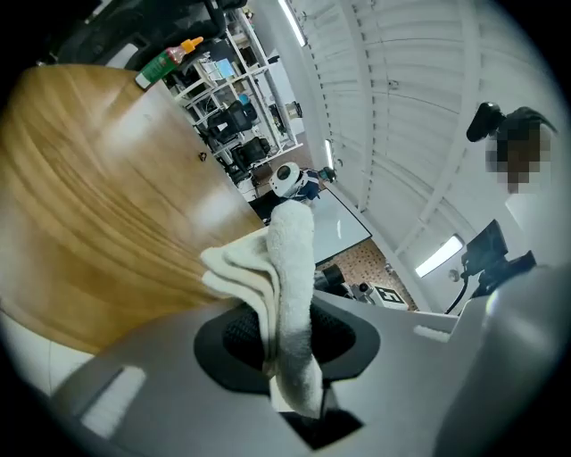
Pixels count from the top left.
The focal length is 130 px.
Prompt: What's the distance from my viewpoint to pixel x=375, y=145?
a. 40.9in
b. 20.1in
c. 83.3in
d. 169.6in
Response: c

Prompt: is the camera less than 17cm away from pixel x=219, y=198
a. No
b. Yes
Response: a

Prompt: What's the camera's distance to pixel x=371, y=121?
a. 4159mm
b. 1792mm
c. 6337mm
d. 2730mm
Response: b

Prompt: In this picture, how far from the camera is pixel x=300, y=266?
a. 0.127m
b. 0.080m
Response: b

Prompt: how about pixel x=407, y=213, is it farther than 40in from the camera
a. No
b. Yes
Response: b

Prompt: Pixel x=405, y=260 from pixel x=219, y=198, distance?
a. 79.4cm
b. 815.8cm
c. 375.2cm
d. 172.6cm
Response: c

